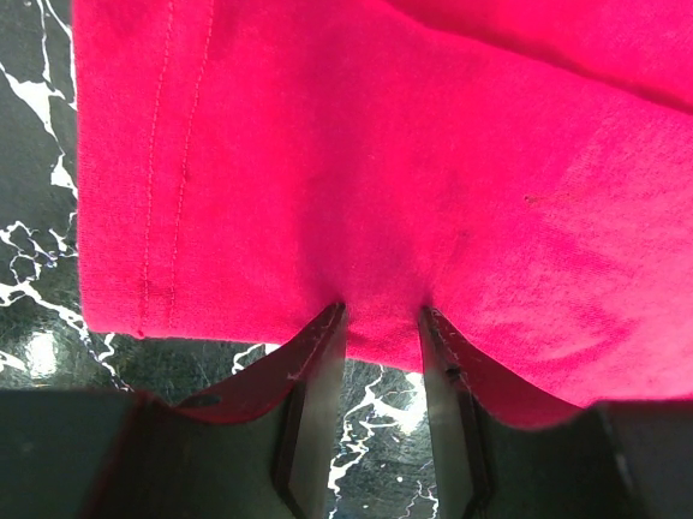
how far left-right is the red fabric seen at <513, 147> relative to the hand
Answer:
Roughly 3 centimeters to the right for the red fabric seen at <513, 147>.
